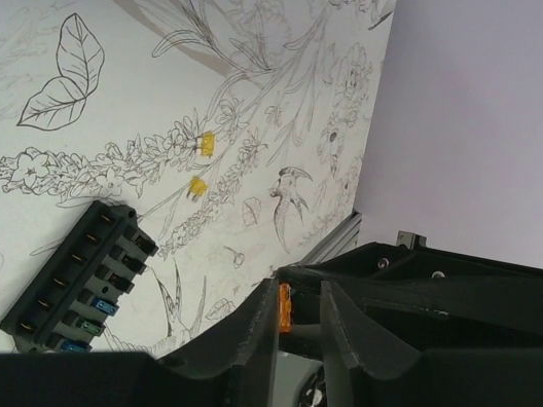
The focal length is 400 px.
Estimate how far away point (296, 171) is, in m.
0.522
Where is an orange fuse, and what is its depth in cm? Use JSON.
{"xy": [285, 307], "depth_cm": 15.6}
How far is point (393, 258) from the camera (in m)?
0.211
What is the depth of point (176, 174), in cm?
32.4
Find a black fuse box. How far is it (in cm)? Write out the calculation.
Pixel: (79, 284)
Edges: (49, 259), (116, 311)
Apparent size = √((116 − 49)² + (311 − 259)²) = 85 px
Actual size ≈ 5.1 cm
Depth = focal length × actual size / apparent size = 400 × 5.1 / 85 = 24.0 cm
